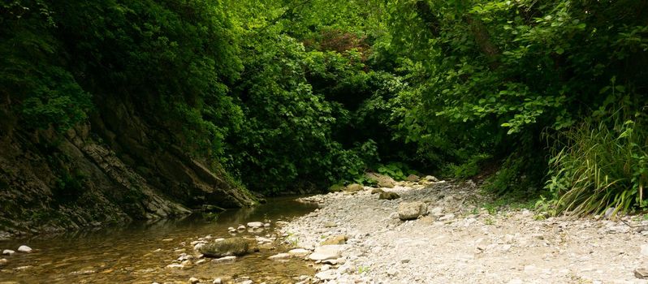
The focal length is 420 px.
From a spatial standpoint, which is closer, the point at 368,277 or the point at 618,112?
the point at 368,277

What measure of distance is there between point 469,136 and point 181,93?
23.3 feet

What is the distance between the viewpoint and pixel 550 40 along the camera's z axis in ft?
16.6

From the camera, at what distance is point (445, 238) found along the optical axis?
4594 millimetres

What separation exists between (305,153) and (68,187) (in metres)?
9.20

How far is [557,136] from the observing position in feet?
19.4

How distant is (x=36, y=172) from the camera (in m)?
7.50

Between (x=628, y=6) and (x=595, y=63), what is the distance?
0.89 m

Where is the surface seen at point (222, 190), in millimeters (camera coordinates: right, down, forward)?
(-2587, 1227, 10766)

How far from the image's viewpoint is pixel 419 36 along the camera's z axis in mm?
8180

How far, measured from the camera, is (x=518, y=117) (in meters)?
5.39

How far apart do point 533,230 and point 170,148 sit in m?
8.41

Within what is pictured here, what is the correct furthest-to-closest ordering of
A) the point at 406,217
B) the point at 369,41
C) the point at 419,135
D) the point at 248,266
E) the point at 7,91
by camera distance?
the point at 369,41 > the point at 419,135 > the point at 7,91 > the point at 406,217 > the point at 248,266

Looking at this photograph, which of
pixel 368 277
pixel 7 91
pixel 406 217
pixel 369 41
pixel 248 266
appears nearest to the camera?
pixel 368 277

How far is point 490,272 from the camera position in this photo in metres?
3.27

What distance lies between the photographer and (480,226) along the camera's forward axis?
4.82m

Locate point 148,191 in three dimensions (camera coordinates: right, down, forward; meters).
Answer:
(-3.88, 1.10, 9.37)

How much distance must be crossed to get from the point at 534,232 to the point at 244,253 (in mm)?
3399

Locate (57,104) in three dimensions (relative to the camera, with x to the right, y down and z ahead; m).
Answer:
(-4.41, -0.62, 7.01)

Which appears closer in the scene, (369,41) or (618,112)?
(618,112)

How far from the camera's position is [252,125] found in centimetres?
1468

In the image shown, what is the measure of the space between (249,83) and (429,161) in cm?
1048
